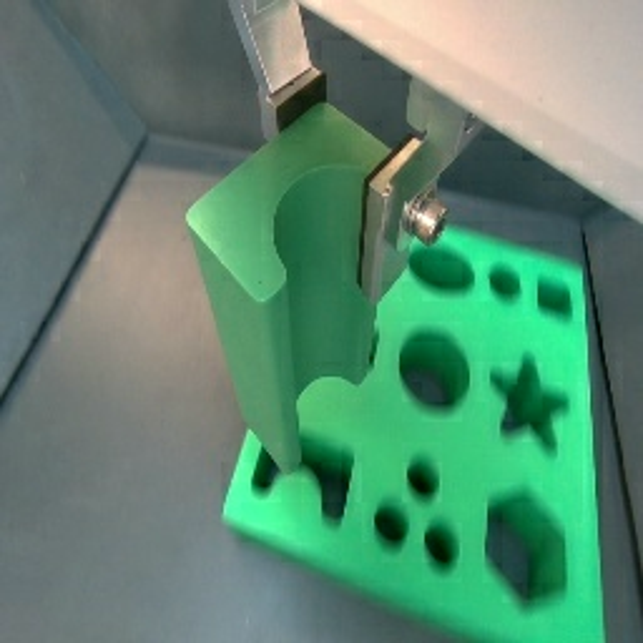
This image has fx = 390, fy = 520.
Prompt: Give me the range from the camera to the spot at (x=332, y=270). [centimeters] Roughly is fine. Use a full sentence.
Response: The range from the camera to the spot at (x=332, y=270) is 14cm.

Prompt: Depth of the spot at (x=345, y=287) from the viewer? [centimeters] Roughly is fine. Use a full sentence.
Response: The spot at (x=345, y=287) is at a depth of 15cm.

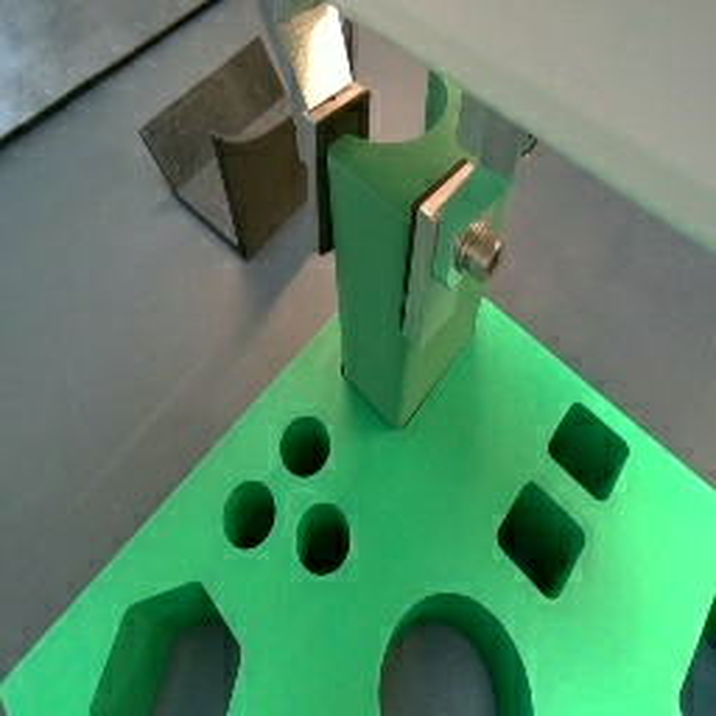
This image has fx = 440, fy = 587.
Prompt: Give me the range from the camera to the spot at (x=54, y=653). [centimeters] Roughly is fine. Use a full sentence.
Response: The range from the camera to the spot at (x=54, y=653) is 16cm.

Prompt: Depth of the spot at (x=144, y=146) from the viewer? [centimeters] Roughly is fine. Use a full sentence.
Response: The spot at (x=144, y=146) is at a depth of 36cm.

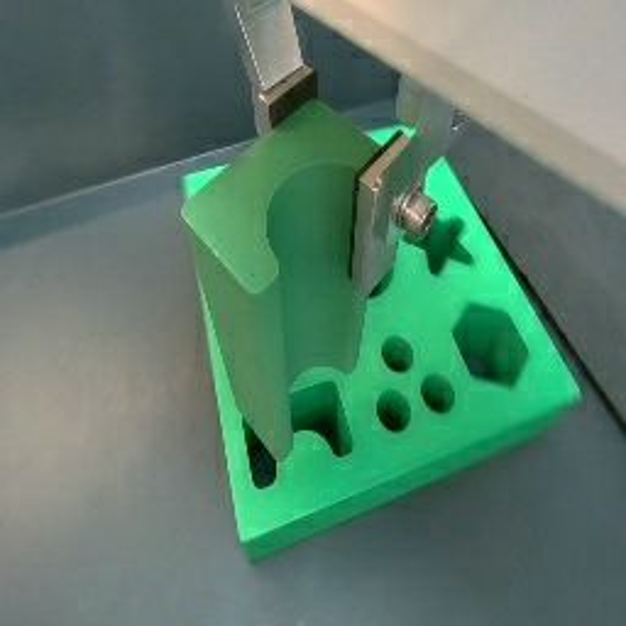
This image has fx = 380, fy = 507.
Prompt: Give me the range from the camera to the spot at (x=522, y=160). [centimeters] Roughly is fine. Use a full sentence.
Response: The range from the camera to the spot at (x=522, y=160) is 34cm.

Prompt: Depth of the spot at (x=84, y=174) from the viewer? [centimeters] Roughly is fine. Use a full sentence.
Response: The spot at (x=84, y=174) is at a depth of 38cm.

